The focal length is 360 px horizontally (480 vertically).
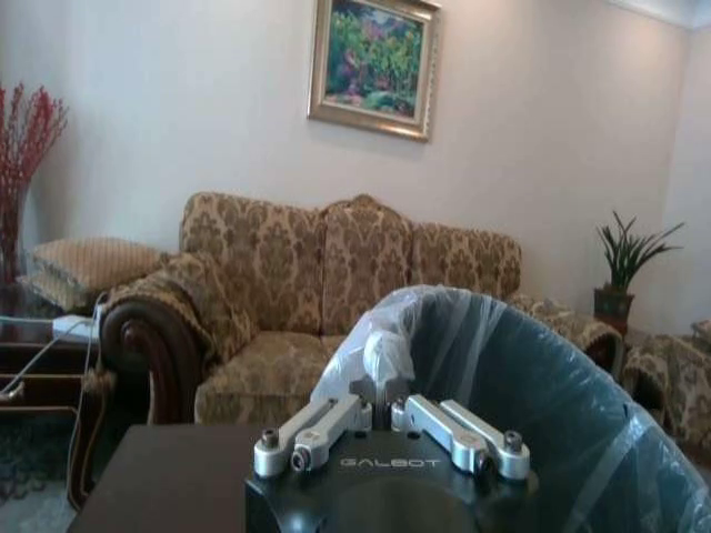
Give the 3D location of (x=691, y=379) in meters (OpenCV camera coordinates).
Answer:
(1.429, 0.361, 1.541)

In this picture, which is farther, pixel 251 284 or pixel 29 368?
pixel 251 284

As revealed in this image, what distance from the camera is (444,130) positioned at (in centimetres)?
249.1

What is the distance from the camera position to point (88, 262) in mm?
1597

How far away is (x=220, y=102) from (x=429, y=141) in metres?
1.35

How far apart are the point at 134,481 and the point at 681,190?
12.809ft

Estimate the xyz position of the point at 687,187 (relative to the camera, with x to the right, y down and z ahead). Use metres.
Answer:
(2.674, -0.491, 2.927)

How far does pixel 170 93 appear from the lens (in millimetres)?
2071

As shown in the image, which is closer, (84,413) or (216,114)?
(84,413)

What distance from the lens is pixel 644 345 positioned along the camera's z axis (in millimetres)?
1669

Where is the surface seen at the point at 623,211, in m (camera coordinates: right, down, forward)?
(2.146, -0.341, 2.911)

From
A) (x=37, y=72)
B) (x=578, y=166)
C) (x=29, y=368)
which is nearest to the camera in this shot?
(x=29, y=368)

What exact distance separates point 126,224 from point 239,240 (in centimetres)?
71.9

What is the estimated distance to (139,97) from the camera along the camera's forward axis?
6.676ft

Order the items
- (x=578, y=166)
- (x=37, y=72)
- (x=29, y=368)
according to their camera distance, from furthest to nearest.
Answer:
1. (x=578, y=166)
2. (x=37, y=72)
3. (x=29, y=368)

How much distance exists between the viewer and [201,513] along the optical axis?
0.70 meters

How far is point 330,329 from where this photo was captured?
6.607 feet

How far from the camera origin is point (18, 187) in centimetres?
179.0

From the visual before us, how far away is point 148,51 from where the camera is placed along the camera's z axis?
202.7 centimetres

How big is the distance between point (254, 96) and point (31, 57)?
44.41 inches

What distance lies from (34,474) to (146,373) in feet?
2.20

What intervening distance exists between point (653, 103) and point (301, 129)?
111.51 inches

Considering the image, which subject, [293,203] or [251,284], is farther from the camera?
[293,203]
